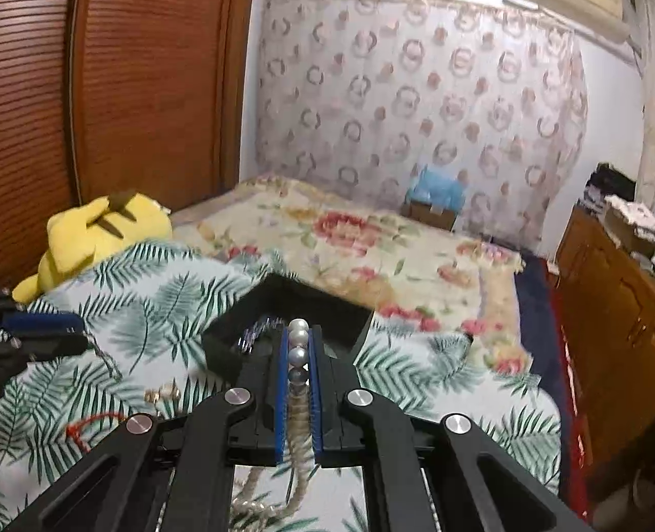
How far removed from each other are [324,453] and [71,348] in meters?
0.170

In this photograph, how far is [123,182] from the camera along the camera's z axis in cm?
89.0

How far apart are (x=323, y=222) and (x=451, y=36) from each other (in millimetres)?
1499

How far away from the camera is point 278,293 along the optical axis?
367mm

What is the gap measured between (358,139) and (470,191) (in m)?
0.831

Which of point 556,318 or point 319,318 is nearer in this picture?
point 319,318

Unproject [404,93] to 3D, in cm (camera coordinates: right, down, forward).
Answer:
(51.6, -109.3, 177.2)

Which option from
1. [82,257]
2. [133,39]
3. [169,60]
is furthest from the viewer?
[169,60]

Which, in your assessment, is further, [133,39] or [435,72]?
[435,72]

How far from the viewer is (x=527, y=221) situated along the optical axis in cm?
178.8

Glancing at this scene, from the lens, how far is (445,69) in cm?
160.3

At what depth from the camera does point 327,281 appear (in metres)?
0.937

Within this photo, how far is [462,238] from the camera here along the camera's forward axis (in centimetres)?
133.0

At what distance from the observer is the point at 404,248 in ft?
3.969

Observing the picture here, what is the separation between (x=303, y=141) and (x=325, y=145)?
0.564 feet

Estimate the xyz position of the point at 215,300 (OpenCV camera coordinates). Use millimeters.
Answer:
(-144, 46, 389)

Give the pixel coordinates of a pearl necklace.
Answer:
[298,355]

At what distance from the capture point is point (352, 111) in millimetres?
1934
